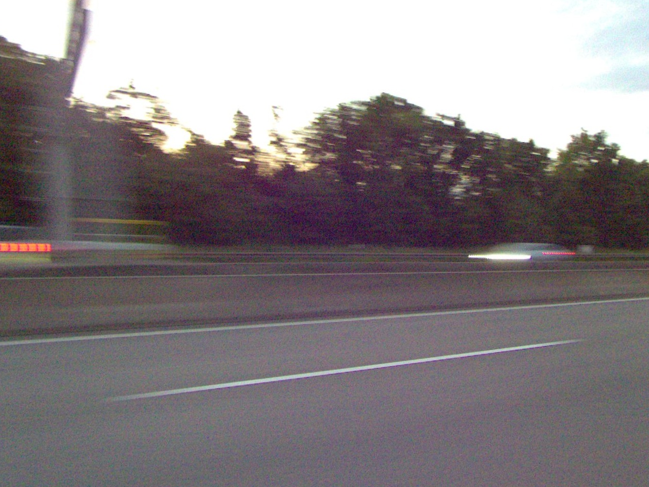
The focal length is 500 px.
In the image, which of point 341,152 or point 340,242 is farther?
point 341,152

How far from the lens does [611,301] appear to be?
46.6 feet

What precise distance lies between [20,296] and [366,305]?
6.48 metres

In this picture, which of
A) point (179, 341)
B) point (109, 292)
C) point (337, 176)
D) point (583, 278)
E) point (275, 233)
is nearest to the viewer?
point (179, 341)

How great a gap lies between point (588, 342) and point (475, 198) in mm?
46404

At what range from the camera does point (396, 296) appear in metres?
11.5

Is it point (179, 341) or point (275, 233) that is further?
point (275, 233)

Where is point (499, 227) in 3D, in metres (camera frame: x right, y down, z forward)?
(17.88, -1.54, 50.90)

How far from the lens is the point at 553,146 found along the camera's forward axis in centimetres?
5539

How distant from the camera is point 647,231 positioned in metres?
65.1

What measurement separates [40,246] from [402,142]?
32.8 metres

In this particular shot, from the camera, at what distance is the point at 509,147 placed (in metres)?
52.0

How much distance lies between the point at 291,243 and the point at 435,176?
16.9 meters

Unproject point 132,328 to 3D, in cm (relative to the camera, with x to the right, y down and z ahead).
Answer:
(-327, 138, 867)

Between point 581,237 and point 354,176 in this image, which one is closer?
point 354,176

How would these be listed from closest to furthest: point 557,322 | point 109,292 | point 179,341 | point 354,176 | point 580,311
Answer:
point 179,341
point 109,292
point 557,322
point 580,311
point 354,176

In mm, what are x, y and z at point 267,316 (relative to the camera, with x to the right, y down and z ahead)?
(-1109, 1370, 9863)

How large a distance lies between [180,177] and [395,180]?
62.3ft

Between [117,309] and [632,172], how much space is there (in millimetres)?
66676

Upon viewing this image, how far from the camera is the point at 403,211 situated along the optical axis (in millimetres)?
43622

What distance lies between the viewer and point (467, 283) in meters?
12.7

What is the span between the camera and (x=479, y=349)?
7.30m

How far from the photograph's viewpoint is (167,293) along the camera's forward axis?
30.0 ft
